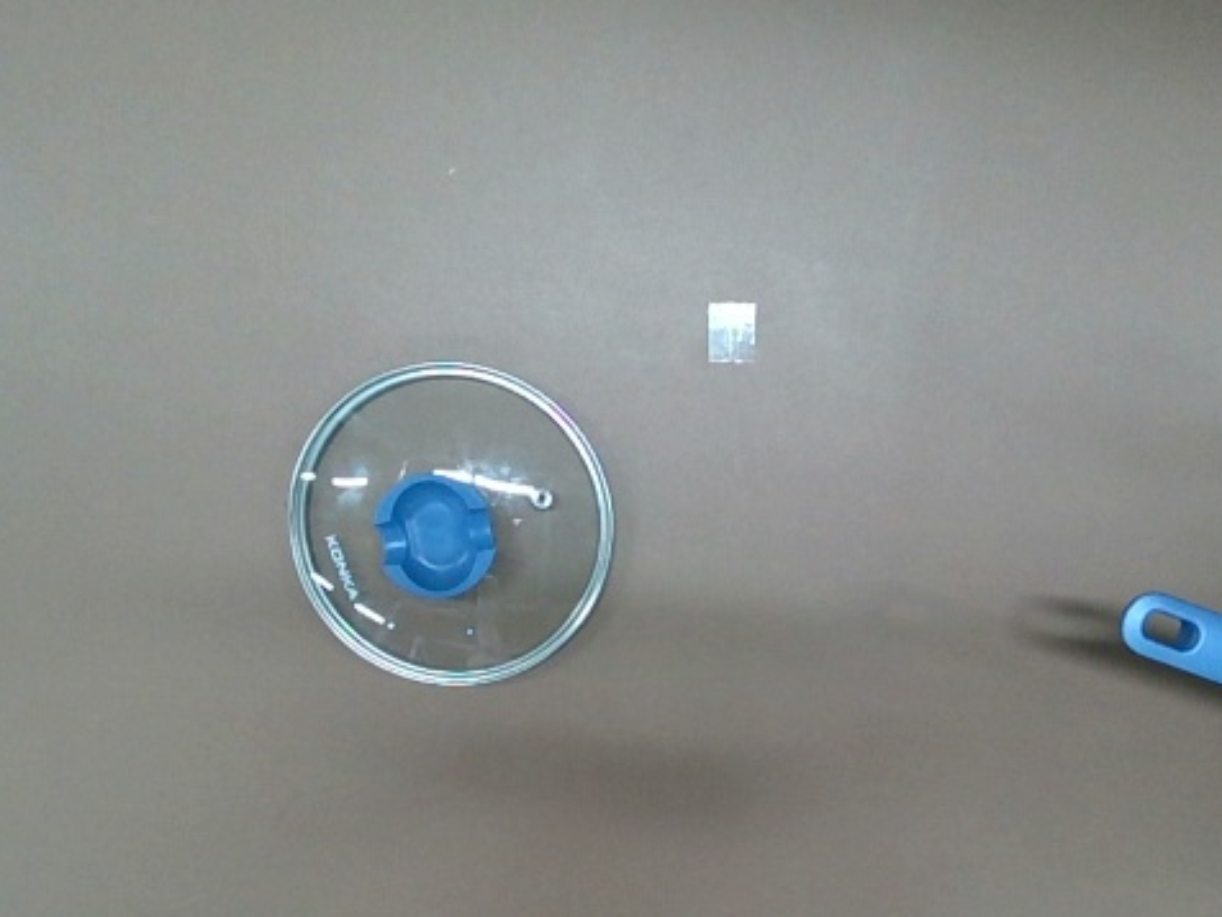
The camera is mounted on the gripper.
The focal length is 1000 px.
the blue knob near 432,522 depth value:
47.6 cm
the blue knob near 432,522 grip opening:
5.2 cm
